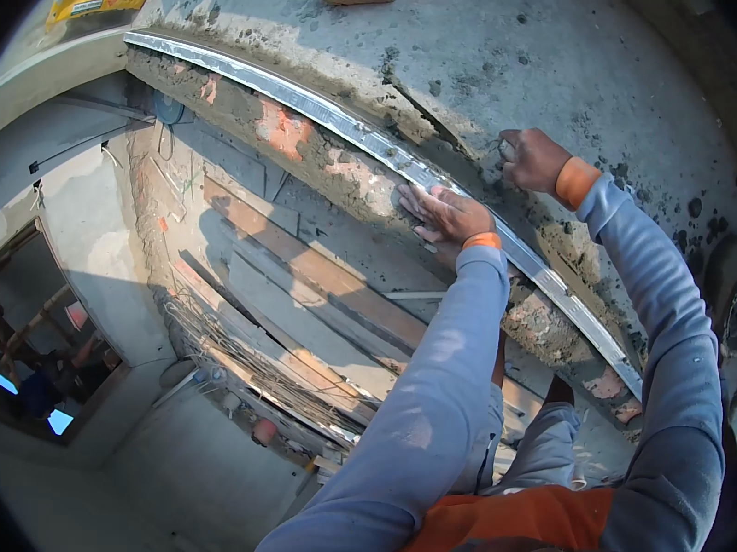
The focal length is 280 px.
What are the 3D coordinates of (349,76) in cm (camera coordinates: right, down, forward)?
(-3.9, -37.3, 43.5)

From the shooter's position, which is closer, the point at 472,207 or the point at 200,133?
the point at 472,207

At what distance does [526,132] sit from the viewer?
0.891 feet

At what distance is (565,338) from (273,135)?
693mm

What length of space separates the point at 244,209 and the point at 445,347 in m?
1.158

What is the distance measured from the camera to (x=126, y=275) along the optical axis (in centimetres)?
178.9

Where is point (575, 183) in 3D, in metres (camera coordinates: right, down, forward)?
(0.222, -0.101, 0.234)

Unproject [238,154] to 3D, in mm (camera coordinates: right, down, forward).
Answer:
(-541, -500, 1008)

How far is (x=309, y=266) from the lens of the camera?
1204mm

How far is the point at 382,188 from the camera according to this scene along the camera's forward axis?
1.523 feet

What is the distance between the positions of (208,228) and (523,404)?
1.966 metres

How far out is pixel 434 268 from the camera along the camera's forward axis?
496 mm

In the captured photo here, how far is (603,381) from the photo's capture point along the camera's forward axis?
45.1 cm

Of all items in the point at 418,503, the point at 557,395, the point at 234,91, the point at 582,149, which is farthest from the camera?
the point at 557,395

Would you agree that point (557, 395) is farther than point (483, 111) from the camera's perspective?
Yes

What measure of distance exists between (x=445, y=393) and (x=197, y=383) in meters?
5.079

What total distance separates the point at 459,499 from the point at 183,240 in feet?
7.158

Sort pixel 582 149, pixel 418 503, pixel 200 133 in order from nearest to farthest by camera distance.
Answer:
pixel 418 503
pixel 582 149
pixel 200 133

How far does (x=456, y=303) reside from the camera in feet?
1.002

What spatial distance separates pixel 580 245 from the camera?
0.420m

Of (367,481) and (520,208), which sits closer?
(367,481)

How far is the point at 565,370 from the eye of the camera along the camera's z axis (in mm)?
486

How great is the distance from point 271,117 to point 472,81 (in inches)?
14.56
